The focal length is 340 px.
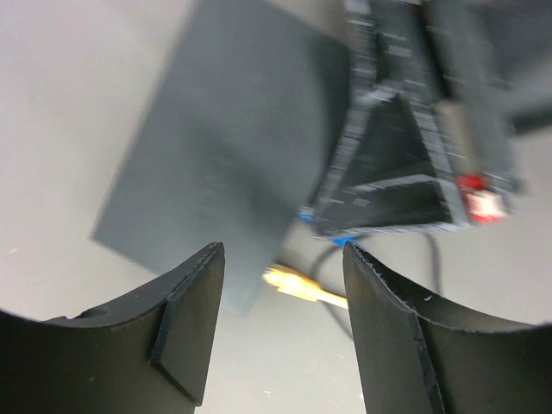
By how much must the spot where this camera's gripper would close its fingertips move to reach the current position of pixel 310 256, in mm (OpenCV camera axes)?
(18, 12, 65)

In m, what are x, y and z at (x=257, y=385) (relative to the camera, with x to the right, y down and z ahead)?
(-0.016, 0.124, 0.233)

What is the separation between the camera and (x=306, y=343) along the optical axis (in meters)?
0.225

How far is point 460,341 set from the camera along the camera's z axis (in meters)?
0.050

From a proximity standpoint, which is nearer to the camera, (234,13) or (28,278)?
(234,13)

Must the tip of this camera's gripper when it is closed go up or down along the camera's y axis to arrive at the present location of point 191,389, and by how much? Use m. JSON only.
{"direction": "down", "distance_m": 0.035}

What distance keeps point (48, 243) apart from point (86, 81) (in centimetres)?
10.8

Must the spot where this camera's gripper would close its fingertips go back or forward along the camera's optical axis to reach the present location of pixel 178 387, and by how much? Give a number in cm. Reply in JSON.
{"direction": "back", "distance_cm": 6.1}

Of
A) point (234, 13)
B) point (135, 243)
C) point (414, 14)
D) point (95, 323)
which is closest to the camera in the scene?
point (95, 323)

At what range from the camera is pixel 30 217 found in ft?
0.715

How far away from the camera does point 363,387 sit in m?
0.114

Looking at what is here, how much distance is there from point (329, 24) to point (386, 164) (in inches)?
2.98

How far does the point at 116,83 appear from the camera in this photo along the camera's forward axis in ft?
0.655

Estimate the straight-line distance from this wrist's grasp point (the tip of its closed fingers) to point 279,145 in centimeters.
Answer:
6.1

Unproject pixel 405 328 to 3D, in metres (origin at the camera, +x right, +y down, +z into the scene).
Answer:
(0.027, 0.026, 0.073)

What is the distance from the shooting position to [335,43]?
0.551 feet

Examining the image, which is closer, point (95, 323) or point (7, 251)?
point (95, 323)

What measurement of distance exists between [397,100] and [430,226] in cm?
5.5

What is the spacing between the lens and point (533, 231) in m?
0.204

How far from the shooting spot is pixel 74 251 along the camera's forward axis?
221mm

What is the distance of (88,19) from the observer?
7.62 inches

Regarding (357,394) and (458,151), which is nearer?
(458,151)

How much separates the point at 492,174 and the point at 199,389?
123 millimetres

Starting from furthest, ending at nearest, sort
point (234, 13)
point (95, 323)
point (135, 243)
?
point (135, 243) → point (234, 13) → point (95, 323)

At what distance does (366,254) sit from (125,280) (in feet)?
0.553

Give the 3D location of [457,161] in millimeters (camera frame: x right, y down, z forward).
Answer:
(66, -17, 124)

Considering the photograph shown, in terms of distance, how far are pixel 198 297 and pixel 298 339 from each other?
0.137 meters
